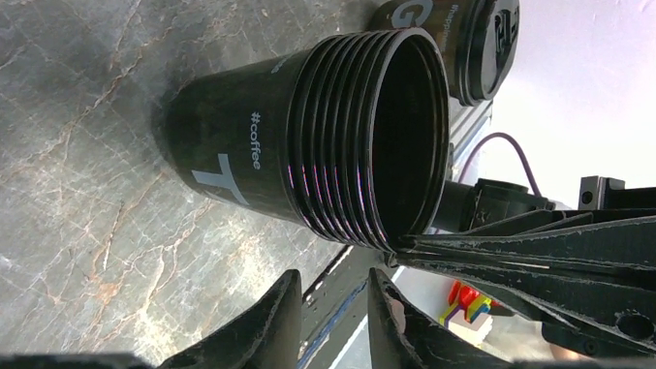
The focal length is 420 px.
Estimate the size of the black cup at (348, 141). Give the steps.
Real size ≈ 13.7 cm
Edge pixels: (169, 149), (447, 138)
Size in the image = √((447 − 169)² + (149 − 138)²) = 278 px
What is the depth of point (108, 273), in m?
0.210
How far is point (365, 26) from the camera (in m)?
0.343
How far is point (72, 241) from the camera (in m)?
0.191
